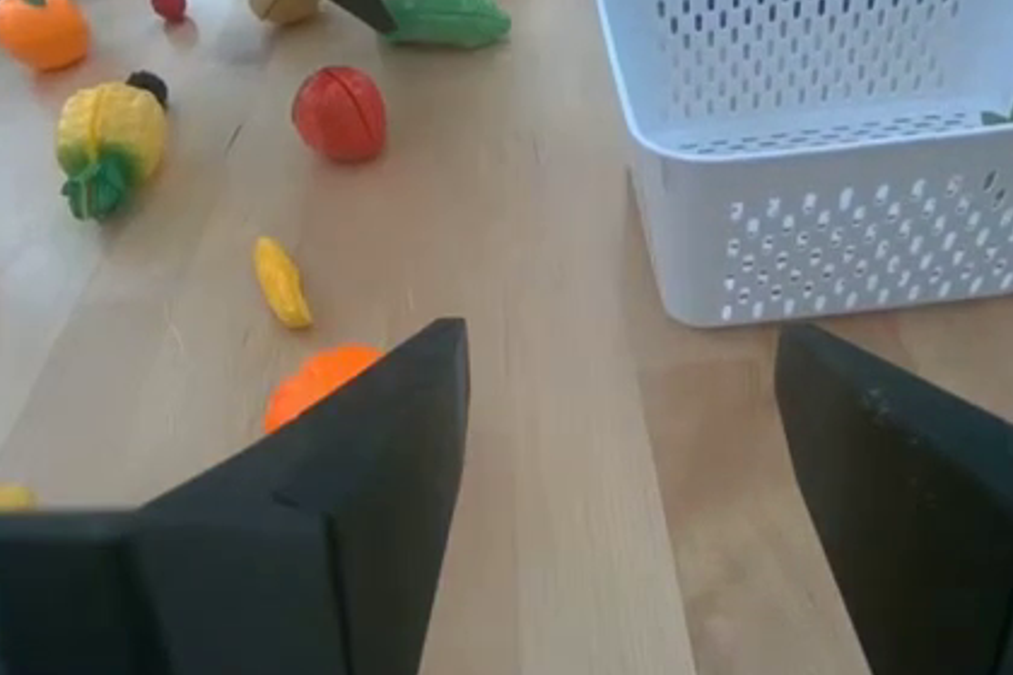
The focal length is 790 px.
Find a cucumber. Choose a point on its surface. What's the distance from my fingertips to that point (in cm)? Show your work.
Where the fingertips would meet: at (622, 380), depth ≈ 10.9 cm
Cucumber: at (457, 20), depth ≈ 46.7 cm
Forward = object depth - fingertip depth = 46.7 - 10.9 = 35.8 cm
Right of the fingertips ≈ -6.4 cm
Down from the fingertips ≈ -15.3 cm
Total distance = √(forward² + right² + down²) = √(35.8² + (-6.4)² + (-15.3)²) = 39.5 cm
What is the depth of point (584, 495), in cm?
25.1
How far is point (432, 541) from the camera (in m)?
0.094
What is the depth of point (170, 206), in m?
0.392
